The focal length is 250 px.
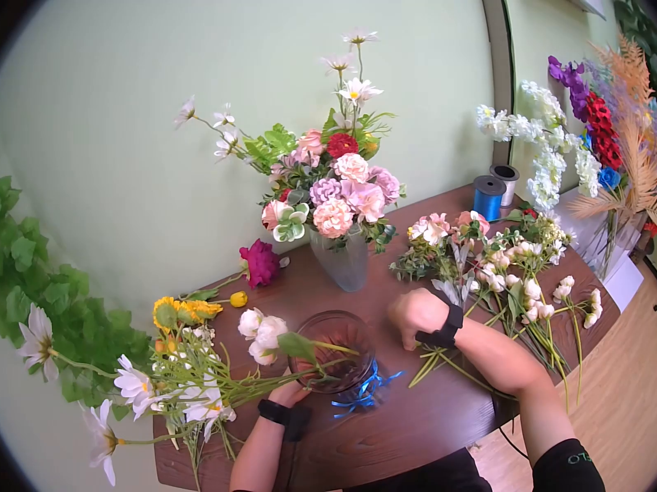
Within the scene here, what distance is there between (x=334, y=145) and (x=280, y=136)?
11.4 centimetres

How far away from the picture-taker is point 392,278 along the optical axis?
53.8cm

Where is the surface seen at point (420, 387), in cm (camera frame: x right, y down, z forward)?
(15.4, 24.3, 36.1)

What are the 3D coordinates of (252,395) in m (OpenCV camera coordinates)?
(-0.065, 0.124, 0.177)

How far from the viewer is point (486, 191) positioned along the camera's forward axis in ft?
1.647

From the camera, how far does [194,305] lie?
58.4cm

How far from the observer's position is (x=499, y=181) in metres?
0.518

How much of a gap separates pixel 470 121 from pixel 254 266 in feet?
2.370

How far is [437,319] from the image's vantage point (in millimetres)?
303

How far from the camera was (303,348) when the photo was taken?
0.728ft

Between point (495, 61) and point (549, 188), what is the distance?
14.98 inches

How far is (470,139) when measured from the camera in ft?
1.988

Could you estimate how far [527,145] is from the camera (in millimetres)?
577

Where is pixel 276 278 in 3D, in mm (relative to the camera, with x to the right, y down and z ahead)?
(-136, 85, 648)

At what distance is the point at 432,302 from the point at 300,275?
0.386 m

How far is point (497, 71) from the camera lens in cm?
45.2
